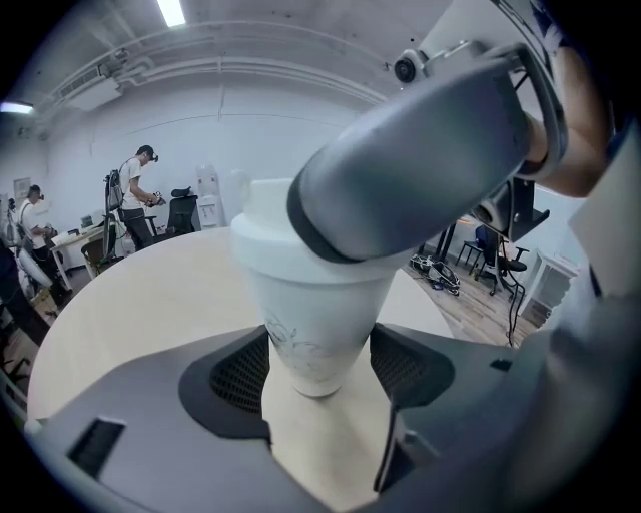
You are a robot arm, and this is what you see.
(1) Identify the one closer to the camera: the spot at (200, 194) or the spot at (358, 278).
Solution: The spot at (358, 278)
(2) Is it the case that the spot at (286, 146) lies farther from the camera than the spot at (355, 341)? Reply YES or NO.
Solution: YES
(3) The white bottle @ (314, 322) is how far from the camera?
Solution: 55 mm
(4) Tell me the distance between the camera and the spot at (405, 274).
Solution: 344 mm
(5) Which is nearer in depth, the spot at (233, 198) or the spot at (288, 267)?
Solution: The spot at (288, 267)
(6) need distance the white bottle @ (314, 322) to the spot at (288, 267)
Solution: 27 mm
